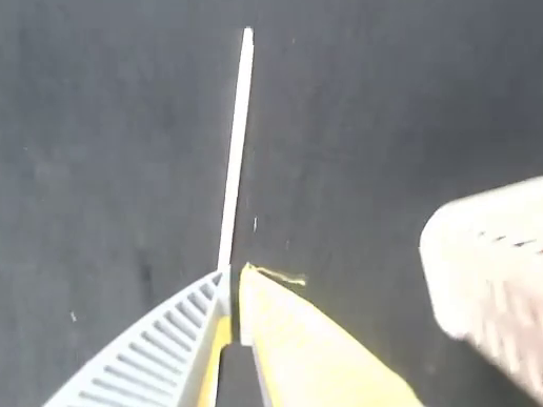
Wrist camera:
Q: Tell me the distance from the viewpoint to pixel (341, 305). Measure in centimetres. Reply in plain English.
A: Pixel (341, 305) lies at roughly 27.1 centimetres from the camera.
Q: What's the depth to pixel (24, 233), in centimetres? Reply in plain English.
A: Pixel (24, 233) has a depth from the camera of 25.9 centimetres.
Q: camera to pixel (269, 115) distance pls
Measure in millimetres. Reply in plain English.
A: Pixel (269, 115) is at a depth of 260 millimetres.
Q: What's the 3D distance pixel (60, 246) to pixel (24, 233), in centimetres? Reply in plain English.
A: A straight line from pixel (60, 246) to pixel (24, 233) would be 2.0 centimetres long.
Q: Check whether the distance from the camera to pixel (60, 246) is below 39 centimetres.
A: yep
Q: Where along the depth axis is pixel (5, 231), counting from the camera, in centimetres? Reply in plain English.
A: In camera coordinates, pixel (5, 231) has a depth of 25.9 centimetres.
